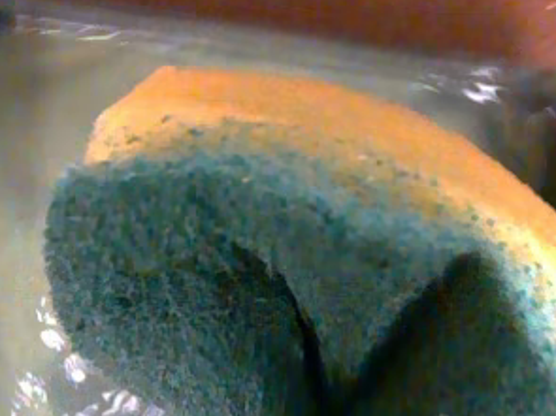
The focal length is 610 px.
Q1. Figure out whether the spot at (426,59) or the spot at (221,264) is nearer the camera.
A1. The spot at (221,264).

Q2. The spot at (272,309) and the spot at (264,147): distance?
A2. Roughly 2.0 cm.

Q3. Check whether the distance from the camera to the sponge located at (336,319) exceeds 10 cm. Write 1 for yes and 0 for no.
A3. 0

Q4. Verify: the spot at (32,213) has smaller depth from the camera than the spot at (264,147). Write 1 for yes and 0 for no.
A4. 0

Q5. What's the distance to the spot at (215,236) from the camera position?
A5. Roughly 6.9 cm.

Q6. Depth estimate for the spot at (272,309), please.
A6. Roughly 7.3 cm.

